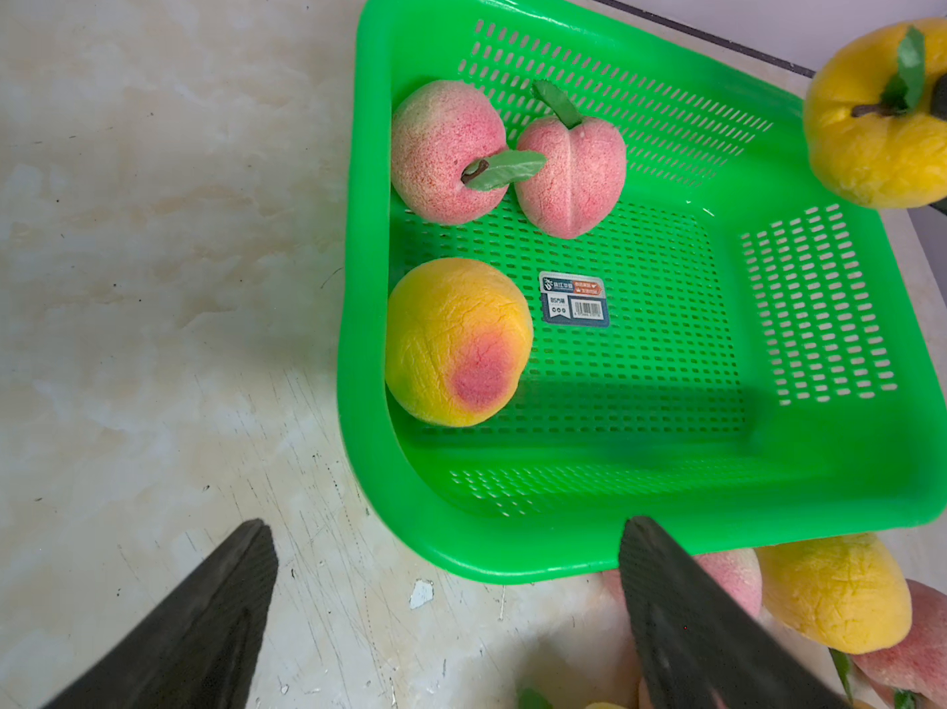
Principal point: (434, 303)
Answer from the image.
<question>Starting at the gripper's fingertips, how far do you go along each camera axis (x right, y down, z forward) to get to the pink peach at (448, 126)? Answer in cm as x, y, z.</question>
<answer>[0.4, -12.9, 12.8]</answer>
